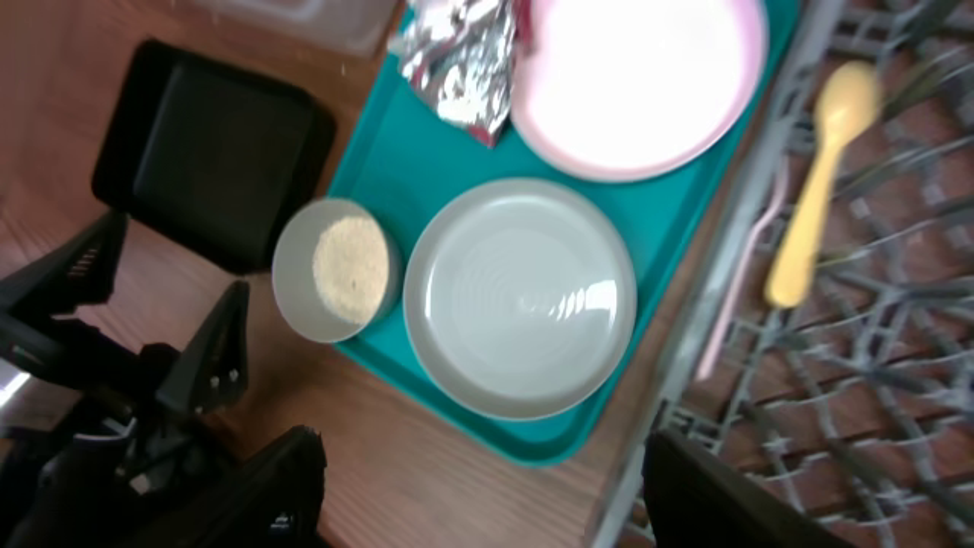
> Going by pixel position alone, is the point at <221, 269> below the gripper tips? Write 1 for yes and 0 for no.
0.
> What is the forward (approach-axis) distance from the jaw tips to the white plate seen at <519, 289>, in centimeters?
28.8 centimeters.
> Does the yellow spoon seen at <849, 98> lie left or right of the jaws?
Right.
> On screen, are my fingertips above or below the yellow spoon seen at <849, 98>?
Below.
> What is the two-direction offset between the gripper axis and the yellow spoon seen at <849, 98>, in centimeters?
21.9 centimeters right and 4.4 centimeters up.
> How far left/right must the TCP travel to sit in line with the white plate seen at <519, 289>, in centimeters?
2.8 centimeters right.
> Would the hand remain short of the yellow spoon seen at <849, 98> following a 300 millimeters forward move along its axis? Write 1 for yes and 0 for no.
0
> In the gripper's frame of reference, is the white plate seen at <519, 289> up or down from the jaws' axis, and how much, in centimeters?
10.9 centimeters down.
